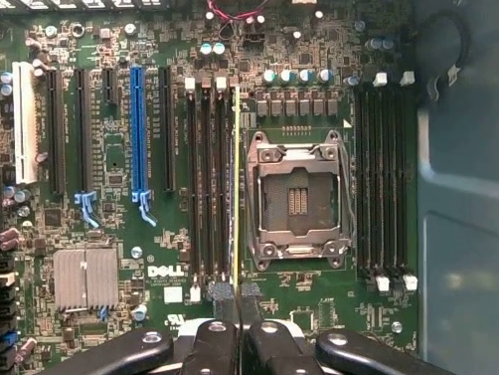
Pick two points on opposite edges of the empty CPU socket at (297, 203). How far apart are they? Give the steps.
Real size: about 8.4 cm
Edge pixels: (296, 144), (299, 258)
Size in the image = sqrt((299 - 296)^2 + (258 - 144)^2) = 114 px
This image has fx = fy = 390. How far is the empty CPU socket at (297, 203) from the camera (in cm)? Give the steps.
Depth = focal length * real size / size in the image = 390 * 8.4 / 114 = 28.7 cm
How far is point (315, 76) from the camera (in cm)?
29.3
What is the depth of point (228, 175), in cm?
29.0
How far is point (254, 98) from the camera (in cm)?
29.3
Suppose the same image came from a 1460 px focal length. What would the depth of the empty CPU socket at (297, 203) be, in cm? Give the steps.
Depth = focal length * real size / size in the image = 1460 * 8.4 / 114 = 107.6 cm
